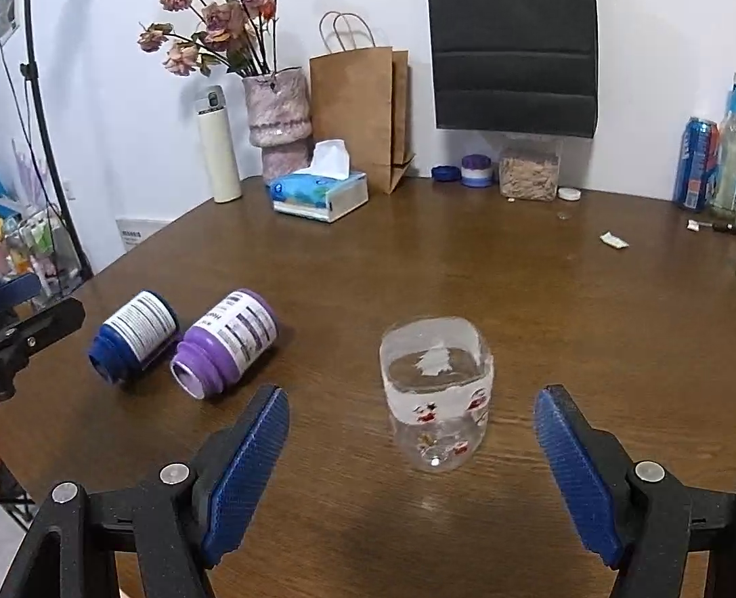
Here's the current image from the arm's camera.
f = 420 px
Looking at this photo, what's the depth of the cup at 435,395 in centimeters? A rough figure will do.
22
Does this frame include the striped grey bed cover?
No
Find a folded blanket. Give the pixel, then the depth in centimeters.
No folded blanket visible
